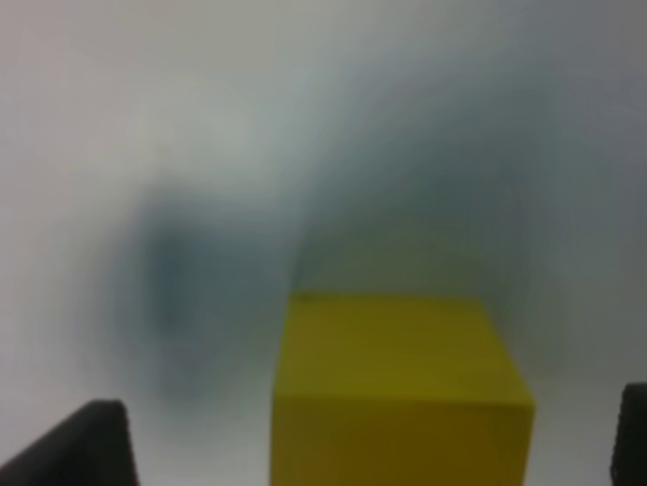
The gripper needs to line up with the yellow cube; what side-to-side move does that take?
0.5 centimeters to the right
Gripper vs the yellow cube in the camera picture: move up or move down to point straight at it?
up
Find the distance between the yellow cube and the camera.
about 9.9 centimeters
